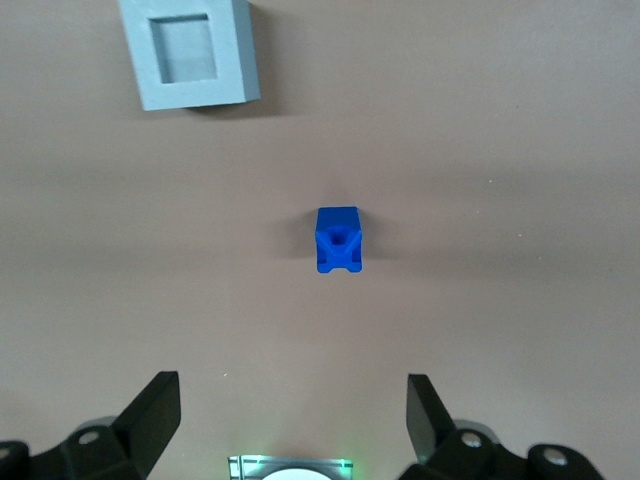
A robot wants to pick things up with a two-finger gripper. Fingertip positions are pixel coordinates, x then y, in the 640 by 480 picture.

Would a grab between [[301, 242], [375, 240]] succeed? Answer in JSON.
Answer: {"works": true}

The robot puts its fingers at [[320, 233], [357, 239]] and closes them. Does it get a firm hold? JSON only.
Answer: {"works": false, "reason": "too_narrow"}

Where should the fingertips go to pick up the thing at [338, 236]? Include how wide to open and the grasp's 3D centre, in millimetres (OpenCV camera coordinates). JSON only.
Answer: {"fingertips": [[306, 243], [370, 242]], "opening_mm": 67, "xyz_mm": [15, 3, 406]}

